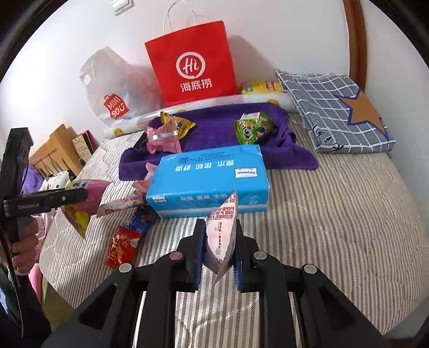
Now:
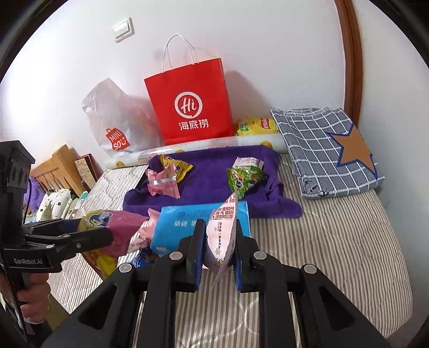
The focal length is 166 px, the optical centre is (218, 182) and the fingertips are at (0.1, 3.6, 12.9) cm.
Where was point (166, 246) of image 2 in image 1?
[164, 196]
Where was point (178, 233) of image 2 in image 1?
[180, 179]
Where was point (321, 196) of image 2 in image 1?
[335, 149]
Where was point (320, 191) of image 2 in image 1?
[334, 143]
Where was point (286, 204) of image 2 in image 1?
[301, 154]
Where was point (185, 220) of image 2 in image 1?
[188, 165]
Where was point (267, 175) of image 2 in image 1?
[277, 128]
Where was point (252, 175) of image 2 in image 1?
[262, 122]
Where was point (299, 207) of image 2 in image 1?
[314, 159]
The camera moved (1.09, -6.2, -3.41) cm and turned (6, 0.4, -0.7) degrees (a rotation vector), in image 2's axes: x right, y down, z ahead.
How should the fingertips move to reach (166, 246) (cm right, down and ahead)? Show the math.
Match in image 1: (164, 196)
Lens distortion: too large to triangulate
Depth by eye ~ 22.9 cm
Right of the camera ~ -7.9 cm
Down from the camera ~ 9.8 cm
Offset = (right, down, depth) - fingertips = (-7.9, 9.8, 22.9) - (0.1, 3.6, 12.9) = (-8.0, 6.2, 10.0) cm
Would closing now pinch that exact spot? no
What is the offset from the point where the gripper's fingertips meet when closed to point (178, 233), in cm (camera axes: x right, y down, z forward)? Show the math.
Match in image 1: (180, 179)
Lens distortion: too large to triangulate
Depth by eye ~ 24.0 cm
Right of the camera ~ -6.1 cm
Down from the camera ~ 7.9 cm
Offset = (right, down, depth) - fingertips = (-6.1, 7.9, 24.0) - (0.1, 3.6, 12.9) = (-6.2, 4.3, 11.1) cm
Would closing now pinch that exact spot? no
